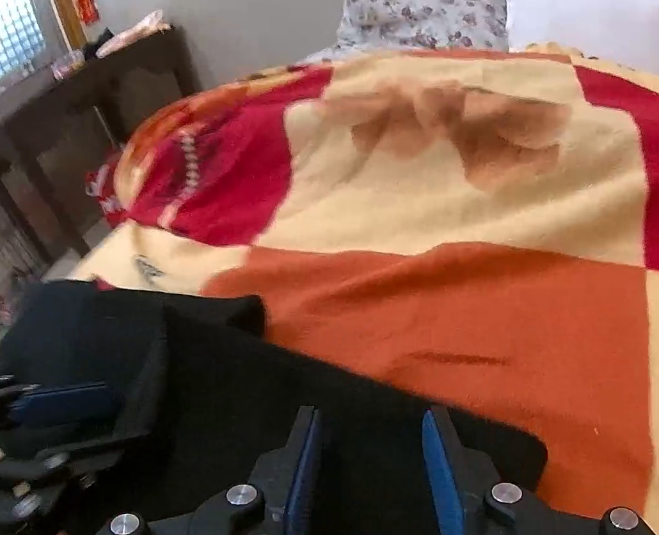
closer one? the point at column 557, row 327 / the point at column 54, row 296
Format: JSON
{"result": "point at column 557, row 327"}
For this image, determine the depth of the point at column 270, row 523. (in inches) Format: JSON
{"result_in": 2.6}
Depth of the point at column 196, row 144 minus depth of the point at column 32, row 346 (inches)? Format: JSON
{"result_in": 5.5}
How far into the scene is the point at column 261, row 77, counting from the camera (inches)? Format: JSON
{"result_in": 27.2}
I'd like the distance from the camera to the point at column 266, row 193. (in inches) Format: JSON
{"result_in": 12.4}
